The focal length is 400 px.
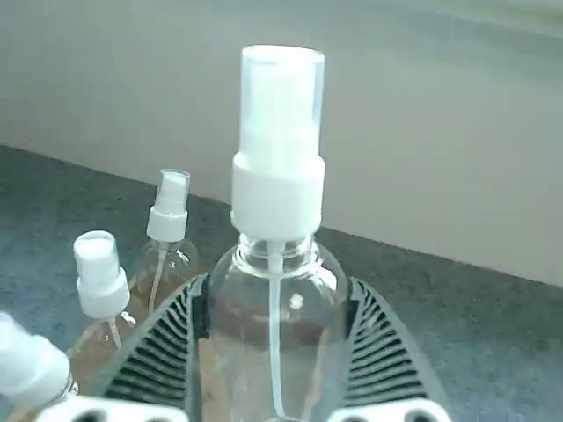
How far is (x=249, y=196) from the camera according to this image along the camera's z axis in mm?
91

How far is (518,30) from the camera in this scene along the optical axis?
0.969 feet

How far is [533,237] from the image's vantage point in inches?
15.42

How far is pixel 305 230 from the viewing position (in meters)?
0.096

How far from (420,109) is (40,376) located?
1.080 feet

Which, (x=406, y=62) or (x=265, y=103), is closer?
(x=265, y=103)

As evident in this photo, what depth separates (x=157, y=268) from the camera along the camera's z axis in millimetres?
249

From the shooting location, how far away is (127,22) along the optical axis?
37.9cm

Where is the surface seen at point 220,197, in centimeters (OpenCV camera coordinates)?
(-8.3, -1.7, 46.3)

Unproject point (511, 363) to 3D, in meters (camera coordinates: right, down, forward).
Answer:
(0.183, 0.126, 0.330)

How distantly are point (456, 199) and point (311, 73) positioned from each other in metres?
0.348

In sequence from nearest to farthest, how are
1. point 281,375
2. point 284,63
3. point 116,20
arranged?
point 284,63 → point 281,375 → point 116,20

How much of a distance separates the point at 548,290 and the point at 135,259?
413 millimetres

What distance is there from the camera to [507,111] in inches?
13.16

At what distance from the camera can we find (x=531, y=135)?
0.340 m

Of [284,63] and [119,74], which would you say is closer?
[284,63]

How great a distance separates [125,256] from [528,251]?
0.395 metres

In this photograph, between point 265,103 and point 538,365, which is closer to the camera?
point 265,103

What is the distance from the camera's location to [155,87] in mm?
408

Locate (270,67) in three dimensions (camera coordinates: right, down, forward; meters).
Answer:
(-0.004, -0.029, 0.079)

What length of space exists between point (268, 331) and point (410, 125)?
30.2 cm

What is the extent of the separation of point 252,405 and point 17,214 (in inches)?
15.26

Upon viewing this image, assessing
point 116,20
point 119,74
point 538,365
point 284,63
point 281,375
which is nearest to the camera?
point 284,63
